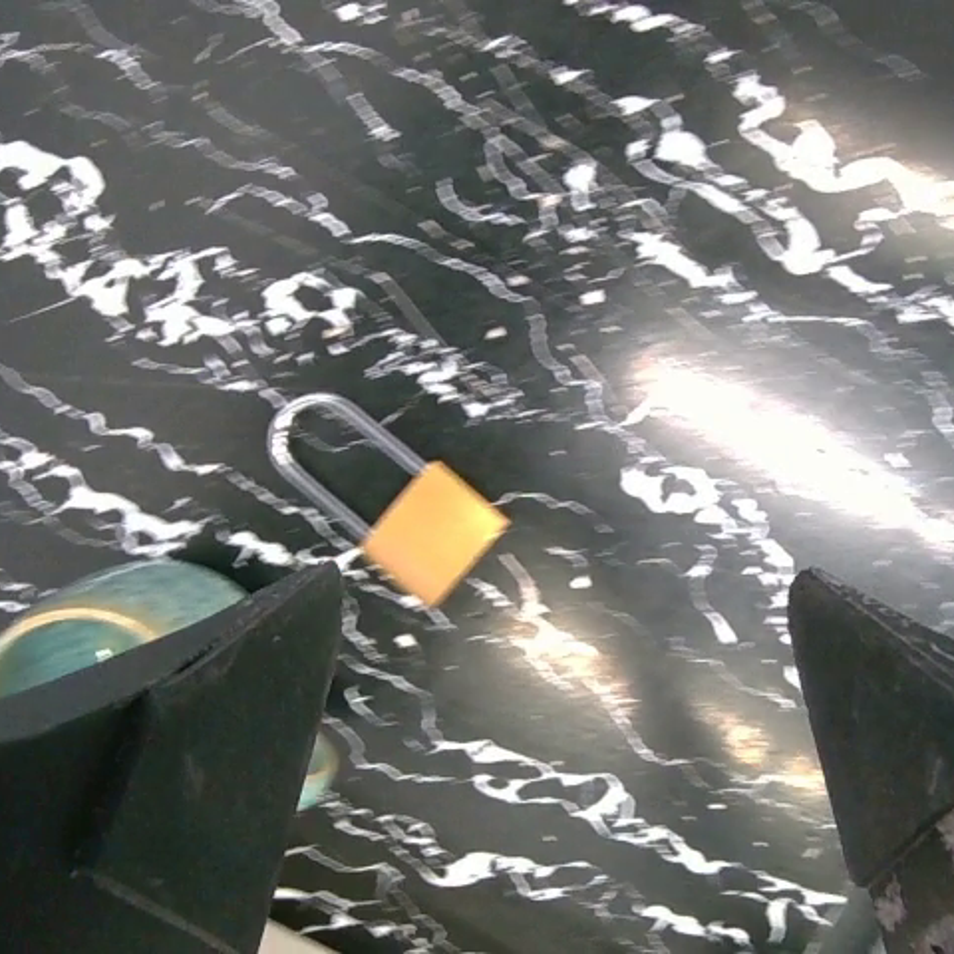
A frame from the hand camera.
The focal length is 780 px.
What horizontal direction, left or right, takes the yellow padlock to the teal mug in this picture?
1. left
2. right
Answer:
1.
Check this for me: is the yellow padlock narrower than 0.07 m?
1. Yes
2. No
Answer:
1.
